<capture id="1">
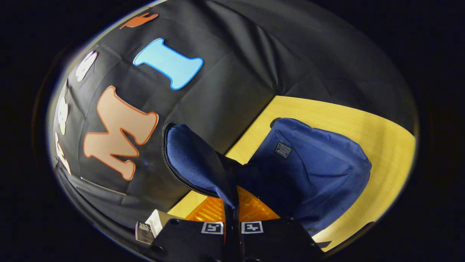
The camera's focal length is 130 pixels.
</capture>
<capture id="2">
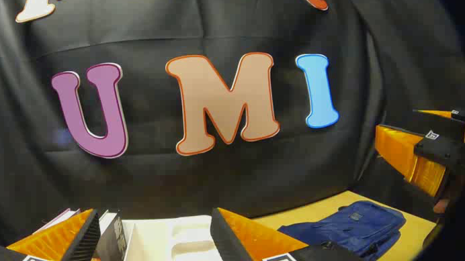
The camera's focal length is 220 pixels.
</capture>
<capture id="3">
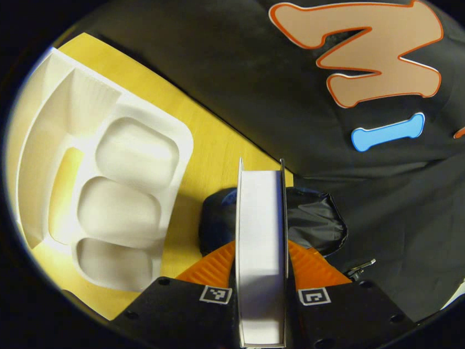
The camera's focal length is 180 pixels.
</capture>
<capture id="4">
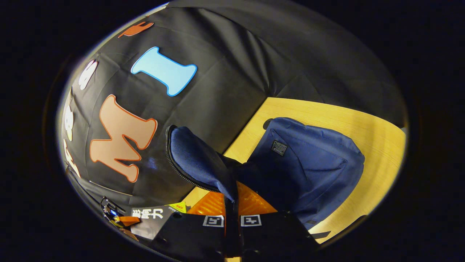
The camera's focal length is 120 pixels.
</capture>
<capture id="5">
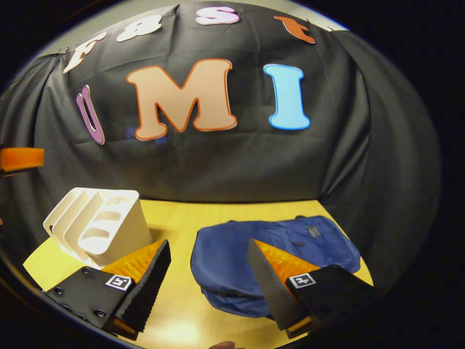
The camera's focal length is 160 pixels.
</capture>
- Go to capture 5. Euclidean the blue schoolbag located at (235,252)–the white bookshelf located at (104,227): 32 centimetres
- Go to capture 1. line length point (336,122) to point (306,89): 35 centimetres
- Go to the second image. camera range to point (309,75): 74 centimetres
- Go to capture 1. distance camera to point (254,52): 42 centimetres
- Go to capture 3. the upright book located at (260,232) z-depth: 11 centimetres
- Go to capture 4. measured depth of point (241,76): 45 centimetres
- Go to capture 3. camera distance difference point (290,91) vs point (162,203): 15 centimetres
